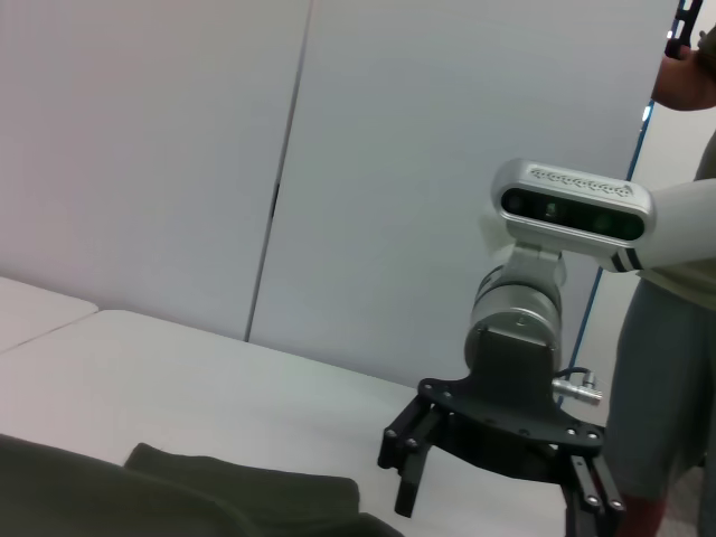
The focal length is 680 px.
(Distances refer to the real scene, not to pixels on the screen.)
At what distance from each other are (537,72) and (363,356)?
38.7cm

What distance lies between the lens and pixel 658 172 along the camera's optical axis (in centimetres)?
173.8

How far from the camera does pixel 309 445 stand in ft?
2.013

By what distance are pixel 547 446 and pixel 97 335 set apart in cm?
55.4

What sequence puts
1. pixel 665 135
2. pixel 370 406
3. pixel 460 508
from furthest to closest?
pixel 665 135
pixel 370 406
pixel 460 508

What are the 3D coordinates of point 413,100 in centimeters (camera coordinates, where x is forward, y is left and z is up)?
(78.3, -7.2, 19.8)

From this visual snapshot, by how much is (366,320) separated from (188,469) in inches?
13.77

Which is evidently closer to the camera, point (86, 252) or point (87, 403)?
point (87, 403)

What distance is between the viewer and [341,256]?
0.824m

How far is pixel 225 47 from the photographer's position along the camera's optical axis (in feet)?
2.623

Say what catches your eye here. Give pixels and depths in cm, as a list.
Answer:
- person [671, 337]: 105.7 cm

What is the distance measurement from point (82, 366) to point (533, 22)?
59.4 cm

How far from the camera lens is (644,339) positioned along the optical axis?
1093 millimetres

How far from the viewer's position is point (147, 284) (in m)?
0.862

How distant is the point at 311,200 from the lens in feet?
2.682

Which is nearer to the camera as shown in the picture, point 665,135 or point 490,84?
point 490,84

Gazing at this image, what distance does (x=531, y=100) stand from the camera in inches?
30.20

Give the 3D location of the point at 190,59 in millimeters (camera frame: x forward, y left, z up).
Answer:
(807, 187, 250)
